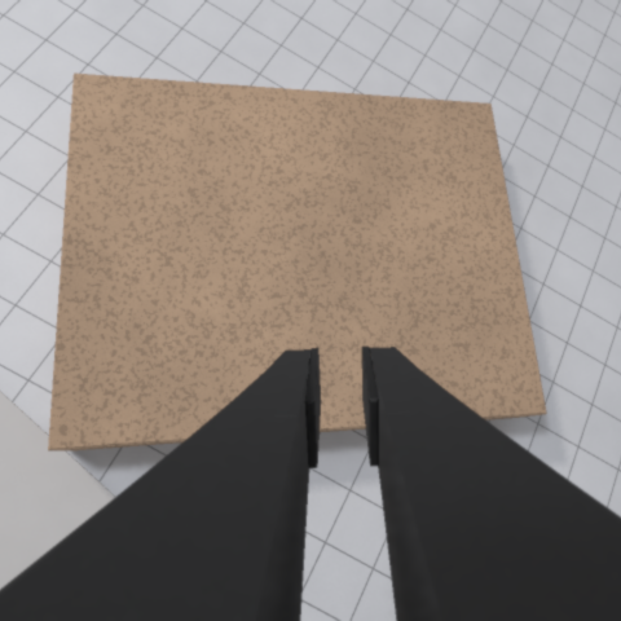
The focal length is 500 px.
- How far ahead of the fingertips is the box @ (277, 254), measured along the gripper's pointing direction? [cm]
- Close to 10.3 cm.
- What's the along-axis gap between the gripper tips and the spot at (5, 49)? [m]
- About 0.162 m, forward only.
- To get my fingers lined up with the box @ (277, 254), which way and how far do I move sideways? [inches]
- 1.0 in left, more or less.
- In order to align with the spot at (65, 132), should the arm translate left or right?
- Looks like left.
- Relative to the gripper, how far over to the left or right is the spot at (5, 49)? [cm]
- Close to 16.4 cm left.
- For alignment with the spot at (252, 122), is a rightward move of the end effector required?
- no
